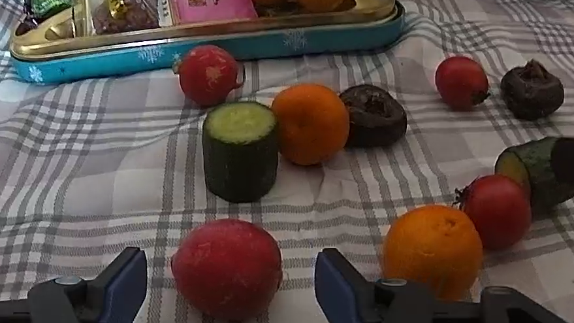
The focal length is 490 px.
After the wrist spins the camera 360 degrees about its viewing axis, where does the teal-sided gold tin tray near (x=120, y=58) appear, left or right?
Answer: Left.
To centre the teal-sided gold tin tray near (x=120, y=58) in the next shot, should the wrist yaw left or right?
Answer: Left.
